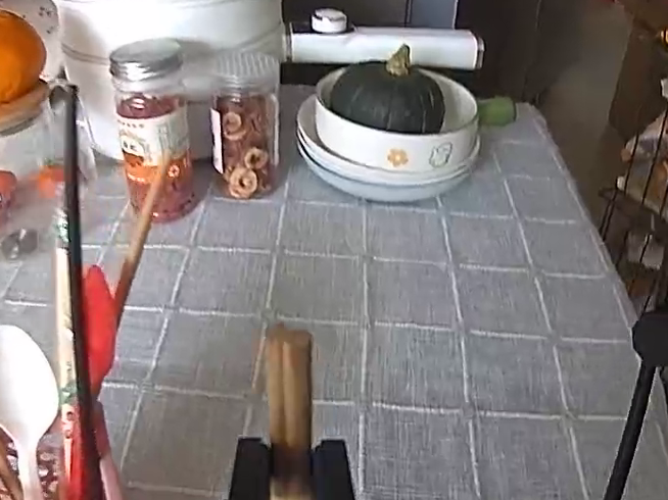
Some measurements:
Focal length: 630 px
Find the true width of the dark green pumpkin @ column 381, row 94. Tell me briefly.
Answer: I'd put it at 9.2 cm.
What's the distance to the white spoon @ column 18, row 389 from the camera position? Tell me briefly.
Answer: Approximately 24.5 cm.
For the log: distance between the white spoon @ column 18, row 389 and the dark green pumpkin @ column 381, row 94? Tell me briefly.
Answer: About 37.6 cm apart.
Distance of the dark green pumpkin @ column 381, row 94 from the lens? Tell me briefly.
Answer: Depth: 49.5 cm.
